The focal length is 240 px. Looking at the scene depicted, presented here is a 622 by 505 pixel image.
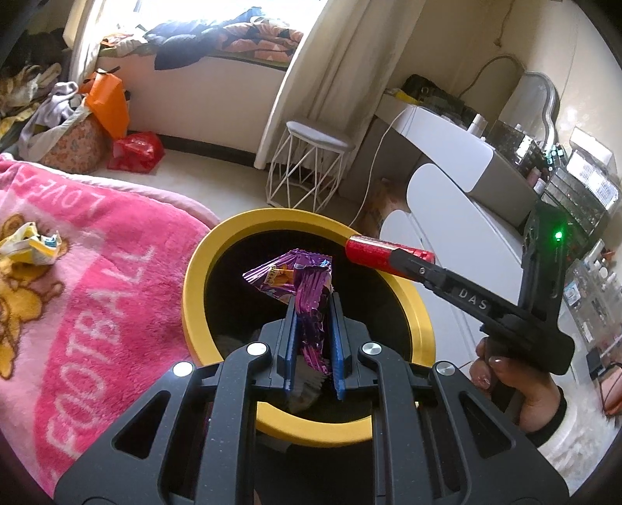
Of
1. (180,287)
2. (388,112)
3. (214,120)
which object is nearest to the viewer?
(180,287)

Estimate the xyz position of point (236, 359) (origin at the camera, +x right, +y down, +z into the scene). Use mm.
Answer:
(-25, 38, 72)

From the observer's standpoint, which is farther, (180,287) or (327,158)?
(327,158)

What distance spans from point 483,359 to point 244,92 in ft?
4.765

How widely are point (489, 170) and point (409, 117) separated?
499 millimetres

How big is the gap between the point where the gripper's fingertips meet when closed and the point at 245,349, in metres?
0.058

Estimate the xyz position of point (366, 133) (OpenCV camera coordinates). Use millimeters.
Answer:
(312, -646, 1230)

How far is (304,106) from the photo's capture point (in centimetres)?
109.2

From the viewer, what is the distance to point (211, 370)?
0.073 metres

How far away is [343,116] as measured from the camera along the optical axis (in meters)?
1.164

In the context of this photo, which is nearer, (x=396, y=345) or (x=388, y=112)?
(x=396, y=345)

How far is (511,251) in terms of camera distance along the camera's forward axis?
0.355 meters

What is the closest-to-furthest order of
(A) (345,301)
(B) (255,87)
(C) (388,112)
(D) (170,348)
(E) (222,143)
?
(D) (170,348) < (A) (345,301) < (C) (388,112) < (B) (255,87) < (E) (222,143)

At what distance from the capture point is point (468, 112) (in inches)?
35.50

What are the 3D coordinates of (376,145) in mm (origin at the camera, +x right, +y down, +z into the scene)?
(379, -596, 1277)

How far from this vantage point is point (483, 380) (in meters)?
0.128

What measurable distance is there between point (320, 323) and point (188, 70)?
1513 millimetres

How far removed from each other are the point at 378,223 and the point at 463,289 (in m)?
0.969

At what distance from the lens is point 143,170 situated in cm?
105.2

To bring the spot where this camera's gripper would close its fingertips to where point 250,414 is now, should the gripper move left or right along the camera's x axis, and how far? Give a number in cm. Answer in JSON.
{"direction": "left", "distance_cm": 1.7}

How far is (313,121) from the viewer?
1.106 metres

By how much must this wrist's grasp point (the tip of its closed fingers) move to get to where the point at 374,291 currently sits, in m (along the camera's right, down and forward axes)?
(0.088, 0.027, 0.192)

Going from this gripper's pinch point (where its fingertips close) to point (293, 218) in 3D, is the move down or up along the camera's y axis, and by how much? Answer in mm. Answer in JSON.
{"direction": "up", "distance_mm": 71}

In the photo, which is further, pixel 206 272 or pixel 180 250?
pixel 180 250

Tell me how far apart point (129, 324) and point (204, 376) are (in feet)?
0.498

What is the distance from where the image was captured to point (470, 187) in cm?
48.5

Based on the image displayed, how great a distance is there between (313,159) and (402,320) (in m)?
1.077
